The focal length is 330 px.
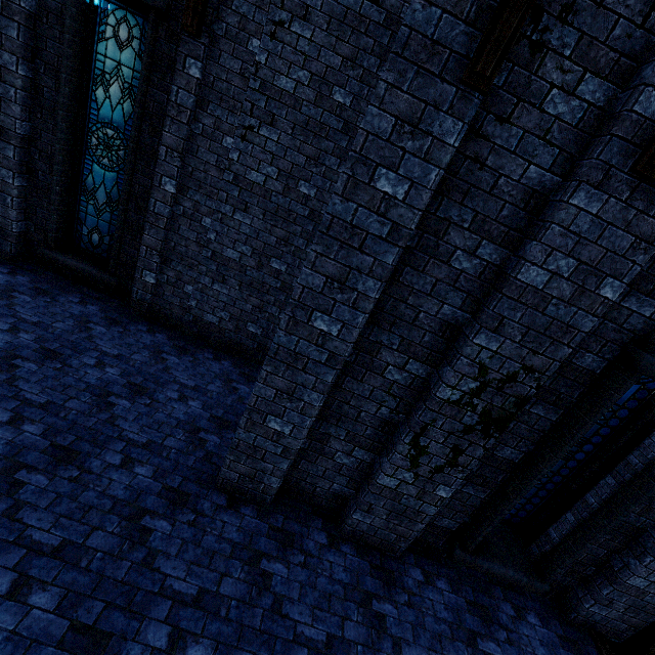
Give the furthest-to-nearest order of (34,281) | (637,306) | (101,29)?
(34,281) → (101,29) → (637,306)

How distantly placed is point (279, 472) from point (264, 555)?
96cm

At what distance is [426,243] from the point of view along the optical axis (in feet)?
11.1

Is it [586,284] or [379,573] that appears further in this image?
[379,573]

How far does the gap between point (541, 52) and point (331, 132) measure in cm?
360

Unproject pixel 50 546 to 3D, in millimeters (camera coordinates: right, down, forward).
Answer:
(-2808, 2217, 3322)

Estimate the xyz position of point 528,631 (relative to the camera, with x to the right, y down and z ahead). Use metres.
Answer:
(2.84, 4.31, 4.63)

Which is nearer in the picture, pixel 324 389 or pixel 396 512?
pixel 324 389

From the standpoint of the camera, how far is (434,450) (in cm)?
400

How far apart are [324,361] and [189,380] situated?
3673 millimetres

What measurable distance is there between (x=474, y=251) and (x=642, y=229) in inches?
53.6

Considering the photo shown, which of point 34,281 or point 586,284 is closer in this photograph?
point 586,284

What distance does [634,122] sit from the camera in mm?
2613

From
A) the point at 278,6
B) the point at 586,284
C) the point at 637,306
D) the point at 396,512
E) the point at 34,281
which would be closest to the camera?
the point at 586,284

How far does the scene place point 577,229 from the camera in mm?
2943

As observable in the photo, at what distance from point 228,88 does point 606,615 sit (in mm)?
10214

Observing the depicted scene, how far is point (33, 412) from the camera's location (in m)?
4.43

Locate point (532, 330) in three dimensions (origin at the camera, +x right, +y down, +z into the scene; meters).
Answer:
(2.09, 0.03, 3.33)

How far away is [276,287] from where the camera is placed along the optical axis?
6.83 metres

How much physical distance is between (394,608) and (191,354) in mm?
5496

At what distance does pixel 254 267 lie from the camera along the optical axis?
22.0 ft

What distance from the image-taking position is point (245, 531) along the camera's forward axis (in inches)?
166

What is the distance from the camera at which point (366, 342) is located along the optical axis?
3.85 meters
